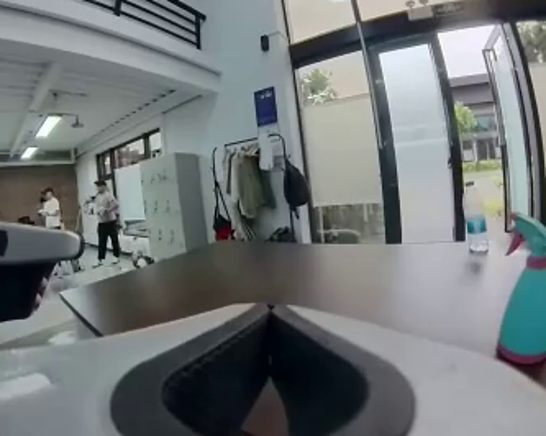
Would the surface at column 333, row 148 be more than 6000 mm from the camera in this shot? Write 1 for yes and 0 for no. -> 0
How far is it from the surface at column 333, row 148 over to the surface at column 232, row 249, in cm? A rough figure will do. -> 212 cm
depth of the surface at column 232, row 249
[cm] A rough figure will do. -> 108 cm
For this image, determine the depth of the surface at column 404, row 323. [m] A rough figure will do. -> 0.42 m
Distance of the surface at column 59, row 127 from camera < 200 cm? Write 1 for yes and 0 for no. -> 0
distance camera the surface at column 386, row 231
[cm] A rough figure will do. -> 263 cm
